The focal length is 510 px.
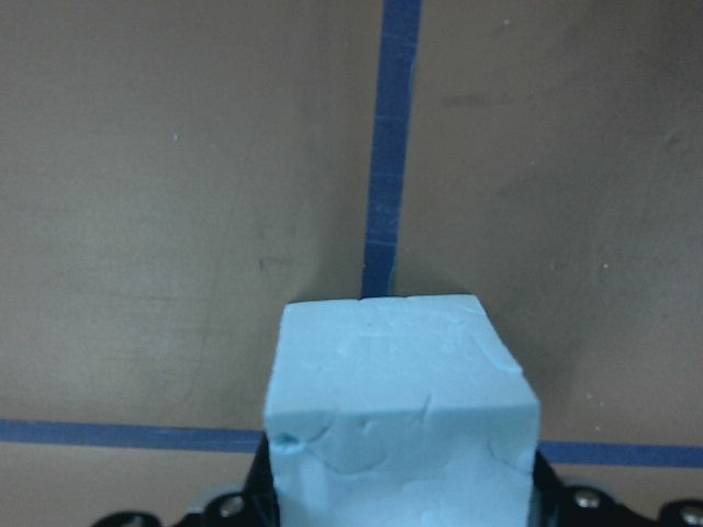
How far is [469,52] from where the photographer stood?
0.449ft

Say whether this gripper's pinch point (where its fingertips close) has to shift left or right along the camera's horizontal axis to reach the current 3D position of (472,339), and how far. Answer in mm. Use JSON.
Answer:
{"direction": "right", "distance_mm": 19}

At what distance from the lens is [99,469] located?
183 mm

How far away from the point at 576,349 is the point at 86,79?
6.69 inches

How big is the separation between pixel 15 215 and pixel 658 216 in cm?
19.3

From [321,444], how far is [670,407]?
138mm

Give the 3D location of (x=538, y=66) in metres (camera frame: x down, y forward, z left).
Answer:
(-0.053, 0.139, -0.049)

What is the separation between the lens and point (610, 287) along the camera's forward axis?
16.2 centimetres

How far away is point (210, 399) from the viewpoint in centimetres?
17.4

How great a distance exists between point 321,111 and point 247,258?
0.05m

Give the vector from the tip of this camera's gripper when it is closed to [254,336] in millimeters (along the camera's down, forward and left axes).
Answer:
(-35, 6, 45)

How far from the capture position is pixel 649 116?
0.14 metres

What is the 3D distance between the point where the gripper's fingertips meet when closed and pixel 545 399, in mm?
58

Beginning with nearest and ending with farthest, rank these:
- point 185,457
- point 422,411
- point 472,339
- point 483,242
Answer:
1. point 422,411
2. point 472,339
3. point 483,242
4. point 185,457

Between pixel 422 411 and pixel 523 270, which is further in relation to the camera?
pixel 523 270

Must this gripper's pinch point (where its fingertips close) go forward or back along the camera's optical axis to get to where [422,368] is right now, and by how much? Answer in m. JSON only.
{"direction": "back", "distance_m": 0.038}

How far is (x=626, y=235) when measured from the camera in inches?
6.15

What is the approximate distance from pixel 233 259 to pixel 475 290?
76mm

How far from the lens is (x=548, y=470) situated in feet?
0.39

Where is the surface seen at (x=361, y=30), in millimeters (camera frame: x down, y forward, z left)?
(-61, 134, -1)

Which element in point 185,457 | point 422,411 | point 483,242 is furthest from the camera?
point 185,457

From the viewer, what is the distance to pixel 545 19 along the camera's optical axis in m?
0.13

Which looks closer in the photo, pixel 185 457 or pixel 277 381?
pixel 277 381

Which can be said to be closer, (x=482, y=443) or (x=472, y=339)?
(x=482, y=443)

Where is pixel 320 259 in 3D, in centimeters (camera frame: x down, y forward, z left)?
(0.0, 15.7, 1.2)

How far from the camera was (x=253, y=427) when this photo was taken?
0.584ft
